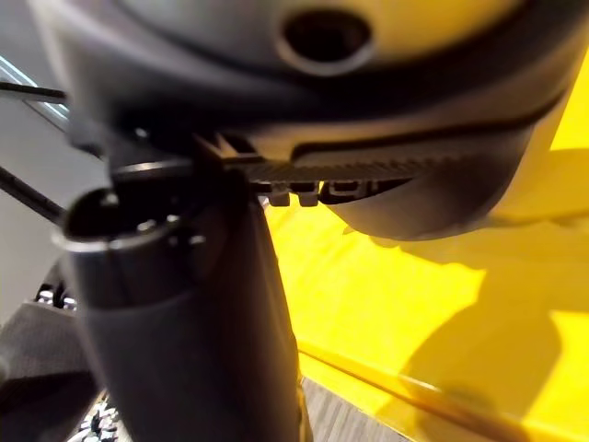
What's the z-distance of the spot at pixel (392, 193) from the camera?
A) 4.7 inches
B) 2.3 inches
A

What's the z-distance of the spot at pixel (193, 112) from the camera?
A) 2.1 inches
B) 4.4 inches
A

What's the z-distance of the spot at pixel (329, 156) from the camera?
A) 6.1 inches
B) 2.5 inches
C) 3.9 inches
B

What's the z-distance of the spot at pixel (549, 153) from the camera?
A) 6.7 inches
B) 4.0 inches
A

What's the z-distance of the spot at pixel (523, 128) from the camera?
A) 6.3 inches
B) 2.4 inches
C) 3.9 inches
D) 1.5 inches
B

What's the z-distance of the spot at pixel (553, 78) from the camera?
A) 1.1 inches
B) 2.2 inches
B

